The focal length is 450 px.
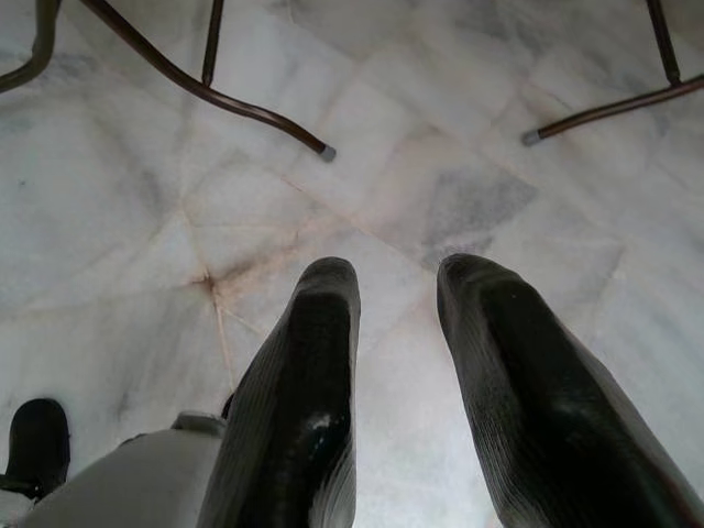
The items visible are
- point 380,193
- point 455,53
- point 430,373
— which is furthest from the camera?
point 455,53

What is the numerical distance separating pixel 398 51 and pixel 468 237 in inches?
16.48

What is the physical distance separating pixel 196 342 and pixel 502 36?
849 mm

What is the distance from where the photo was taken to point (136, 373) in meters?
0.663

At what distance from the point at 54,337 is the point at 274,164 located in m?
0.443

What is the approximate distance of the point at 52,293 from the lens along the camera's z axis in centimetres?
69.6

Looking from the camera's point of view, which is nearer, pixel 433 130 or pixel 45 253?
pixel 45 253

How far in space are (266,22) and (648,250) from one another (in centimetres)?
86.3

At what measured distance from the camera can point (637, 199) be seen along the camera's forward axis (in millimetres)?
846

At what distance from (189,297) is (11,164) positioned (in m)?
0.429

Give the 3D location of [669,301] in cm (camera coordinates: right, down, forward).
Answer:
(56.2, 6.9, 78.6)

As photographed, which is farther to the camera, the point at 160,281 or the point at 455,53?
the point at 455,53

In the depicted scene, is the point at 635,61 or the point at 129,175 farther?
the point at 635,61

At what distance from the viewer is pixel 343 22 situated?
912 mm

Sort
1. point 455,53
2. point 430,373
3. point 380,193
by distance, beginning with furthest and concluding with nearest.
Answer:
point 455,53 → point 380,193 → point 430,373

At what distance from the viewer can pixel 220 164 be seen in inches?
31.00

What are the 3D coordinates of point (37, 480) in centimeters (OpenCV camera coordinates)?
(-41.4, 28.5, 58.5)

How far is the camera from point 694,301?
79.1 cm

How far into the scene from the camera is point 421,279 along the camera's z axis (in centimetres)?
74.5

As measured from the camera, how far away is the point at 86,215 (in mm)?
745

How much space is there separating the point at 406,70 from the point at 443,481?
0.743 m

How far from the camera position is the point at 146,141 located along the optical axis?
80.2 centimetres

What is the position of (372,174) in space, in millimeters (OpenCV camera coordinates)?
(35, -160, 805)
